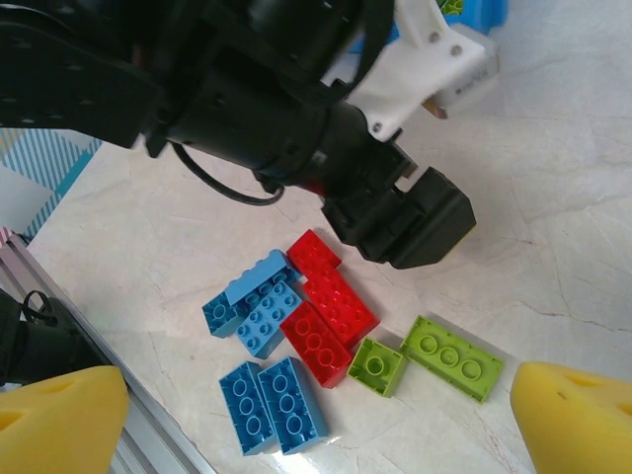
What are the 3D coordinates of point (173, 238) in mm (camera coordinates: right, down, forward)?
(-163, 0, 457)

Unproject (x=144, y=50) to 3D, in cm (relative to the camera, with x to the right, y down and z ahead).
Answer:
(-6.3, -7.1, 14.5)

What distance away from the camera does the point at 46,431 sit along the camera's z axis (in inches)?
2.65

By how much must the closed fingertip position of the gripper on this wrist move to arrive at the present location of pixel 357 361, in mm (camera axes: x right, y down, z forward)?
(33, 56, 191)

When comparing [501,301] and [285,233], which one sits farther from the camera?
[285,233]

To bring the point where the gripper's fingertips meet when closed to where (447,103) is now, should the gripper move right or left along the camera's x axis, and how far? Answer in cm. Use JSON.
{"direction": "right", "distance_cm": 7.4}

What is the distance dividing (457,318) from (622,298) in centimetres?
10.1

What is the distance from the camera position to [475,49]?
19.2cm

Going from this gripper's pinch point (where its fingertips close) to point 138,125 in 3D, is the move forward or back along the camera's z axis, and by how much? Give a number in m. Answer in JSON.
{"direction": "forward", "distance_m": 0.055}

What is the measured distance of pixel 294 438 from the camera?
285mm

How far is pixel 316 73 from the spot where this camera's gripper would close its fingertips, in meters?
0.120

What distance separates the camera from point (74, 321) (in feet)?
1.538

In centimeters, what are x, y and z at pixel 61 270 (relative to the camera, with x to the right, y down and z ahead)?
(-34.6, 4.4, 53.3)

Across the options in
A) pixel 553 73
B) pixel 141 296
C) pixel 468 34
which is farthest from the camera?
pixel 141 296

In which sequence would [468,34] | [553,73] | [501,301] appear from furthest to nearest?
[553,73], [501,301], [468,34]

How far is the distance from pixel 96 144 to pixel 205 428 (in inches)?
22.01

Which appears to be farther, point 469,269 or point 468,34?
point 469,269

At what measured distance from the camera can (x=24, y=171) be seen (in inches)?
24.21

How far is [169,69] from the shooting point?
0.144 metres

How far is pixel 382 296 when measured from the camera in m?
0.317

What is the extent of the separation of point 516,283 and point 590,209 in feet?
0.244

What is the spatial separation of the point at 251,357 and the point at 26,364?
23.7 cm

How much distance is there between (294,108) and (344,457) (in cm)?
24.3

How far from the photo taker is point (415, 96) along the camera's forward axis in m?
0.201

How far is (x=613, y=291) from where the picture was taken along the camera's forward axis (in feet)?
0.818

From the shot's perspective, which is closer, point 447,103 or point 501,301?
point 447,103

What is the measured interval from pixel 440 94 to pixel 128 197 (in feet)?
1.497
